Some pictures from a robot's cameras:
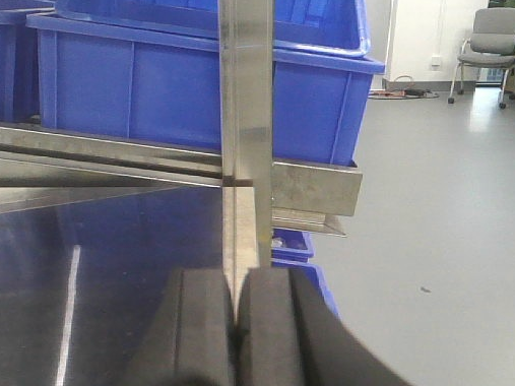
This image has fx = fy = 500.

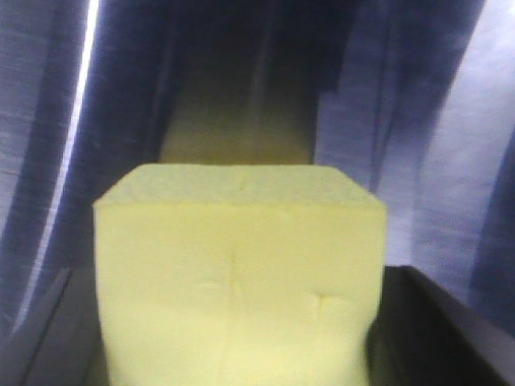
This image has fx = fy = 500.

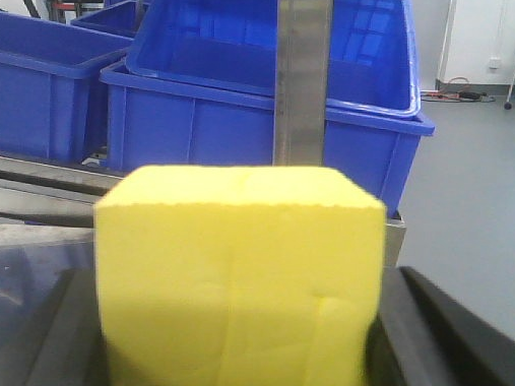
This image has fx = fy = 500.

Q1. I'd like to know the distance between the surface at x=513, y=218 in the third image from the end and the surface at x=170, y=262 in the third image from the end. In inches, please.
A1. 95.5

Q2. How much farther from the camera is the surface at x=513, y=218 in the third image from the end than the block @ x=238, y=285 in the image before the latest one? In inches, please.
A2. 95.2

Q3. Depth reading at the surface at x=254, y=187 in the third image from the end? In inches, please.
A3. 26.0

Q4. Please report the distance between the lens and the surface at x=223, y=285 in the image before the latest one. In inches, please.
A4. 3.4

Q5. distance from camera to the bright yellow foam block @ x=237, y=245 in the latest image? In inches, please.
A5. 3.5

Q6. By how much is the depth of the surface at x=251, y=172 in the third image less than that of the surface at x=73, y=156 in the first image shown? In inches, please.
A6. 22.5

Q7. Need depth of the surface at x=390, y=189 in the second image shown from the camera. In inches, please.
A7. 5.9

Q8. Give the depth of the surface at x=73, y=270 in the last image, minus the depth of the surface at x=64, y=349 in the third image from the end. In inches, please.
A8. -9.6

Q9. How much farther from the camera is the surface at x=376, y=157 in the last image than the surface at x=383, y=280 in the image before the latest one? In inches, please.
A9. 24.8

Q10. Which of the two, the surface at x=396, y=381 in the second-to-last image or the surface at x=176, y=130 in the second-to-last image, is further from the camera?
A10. surface at x=176, y=130 in the second-to-last image

